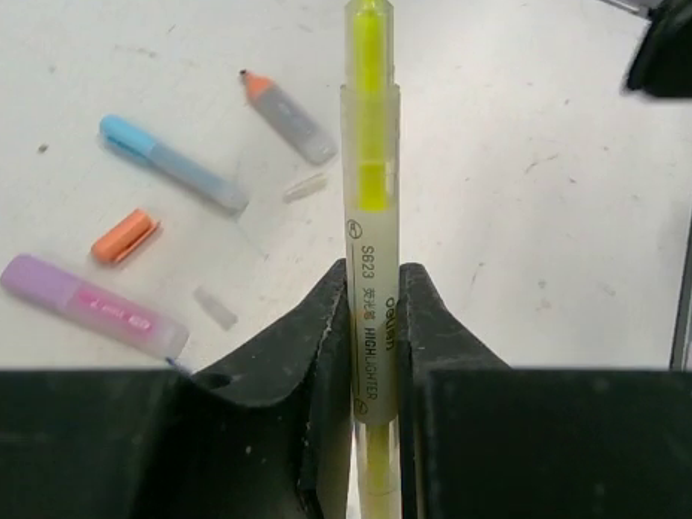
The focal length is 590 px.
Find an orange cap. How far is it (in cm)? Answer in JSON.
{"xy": [136, 227], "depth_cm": 38.5}
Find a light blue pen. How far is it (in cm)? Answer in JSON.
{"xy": [130, 140], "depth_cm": 41.5}
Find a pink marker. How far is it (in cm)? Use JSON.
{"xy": [30, 278], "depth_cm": 36.1}
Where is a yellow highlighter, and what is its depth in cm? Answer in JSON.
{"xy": [372, 93], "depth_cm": 9.4}
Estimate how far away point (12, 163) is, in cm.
41.0
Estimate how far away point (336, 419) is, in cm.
9.8
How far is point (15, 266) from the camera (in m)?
0.36
